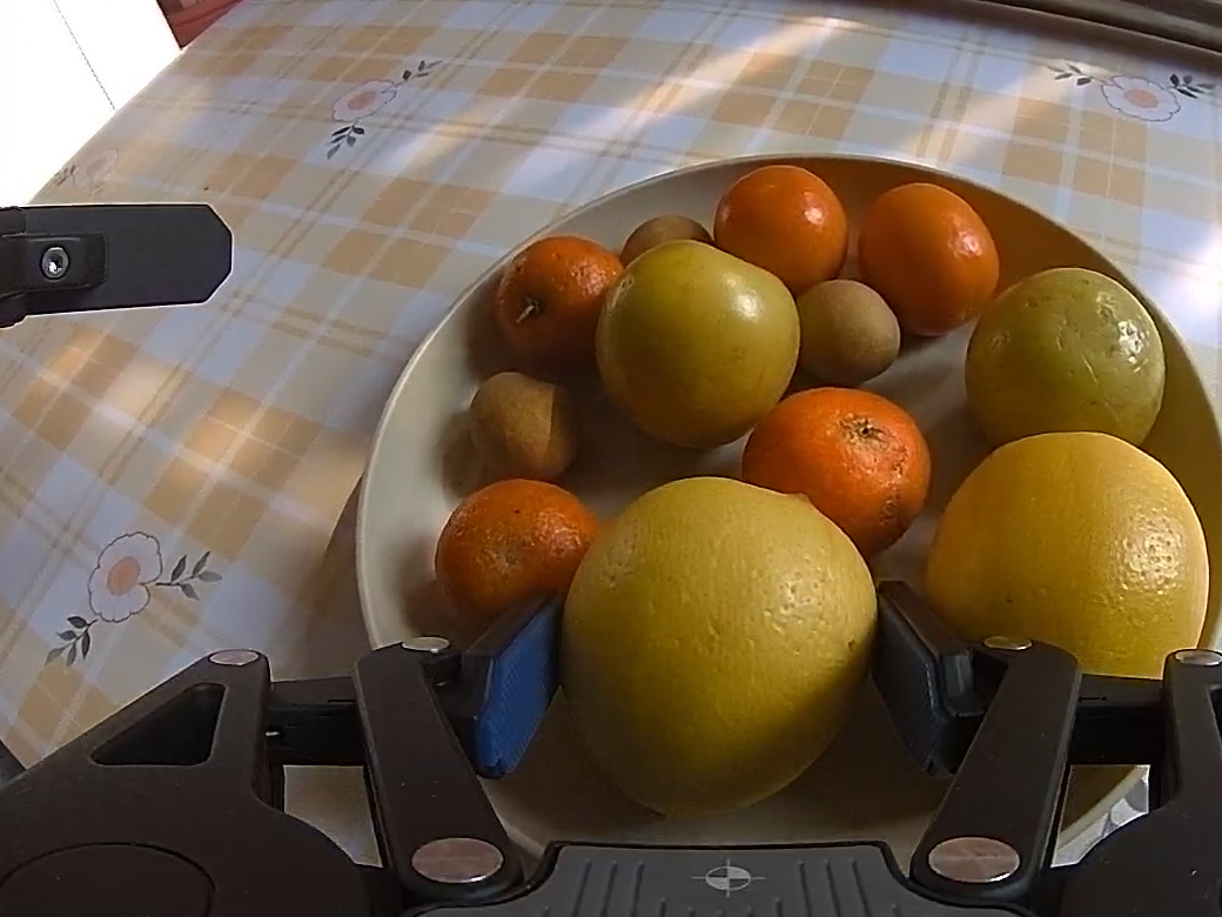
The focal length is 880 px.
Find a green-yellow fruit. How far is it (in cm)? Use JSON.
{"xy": [722, 613], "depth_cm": 11.2}
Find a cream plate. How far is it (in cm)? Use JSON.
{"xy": [865, 788], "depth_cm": 14.2}
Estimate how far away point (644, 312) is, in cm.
18.7
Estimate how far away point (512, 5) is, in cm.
38.1
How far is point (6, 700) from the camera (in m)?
0.19
